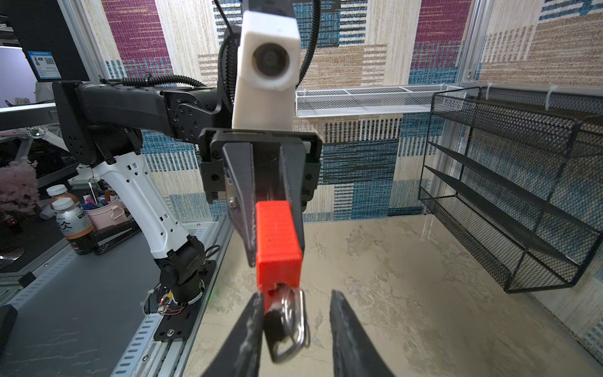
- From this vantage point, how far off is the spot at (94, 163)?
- 0.344m
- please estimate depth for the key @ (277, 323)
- 0.092m
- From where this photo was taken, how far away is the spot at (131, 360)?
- 0.400m
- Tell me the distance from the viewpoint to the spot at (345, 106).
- 0.611m
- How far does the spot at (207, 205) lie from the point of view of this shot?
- 0.780m
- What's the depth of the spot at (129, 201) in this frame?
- 0.385m
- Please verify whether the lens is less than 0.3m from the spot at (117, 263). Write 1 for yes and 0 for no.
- 0
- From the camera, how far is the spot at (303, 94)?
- 0.598m
